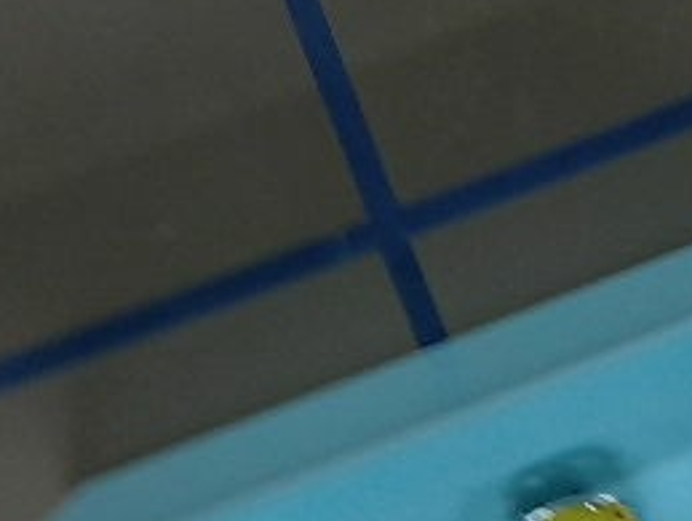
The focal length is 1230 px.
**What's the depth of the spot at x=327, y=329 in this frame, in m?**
Approximately 0.405 m.

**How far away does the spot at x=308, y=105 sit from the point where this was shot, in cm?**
The camera is 39.1 cm from the spot at x=308, y=105.

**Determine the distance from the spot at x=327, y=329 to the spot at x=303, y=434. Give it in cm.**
Approximately 4.7 cm.

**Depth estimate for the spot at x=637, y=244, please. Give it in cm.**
Its depth is about 39.5 cm.

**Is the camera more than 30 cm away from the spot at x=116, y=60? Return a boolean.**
True

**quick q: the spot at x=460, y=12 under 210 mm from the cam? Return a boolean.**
False

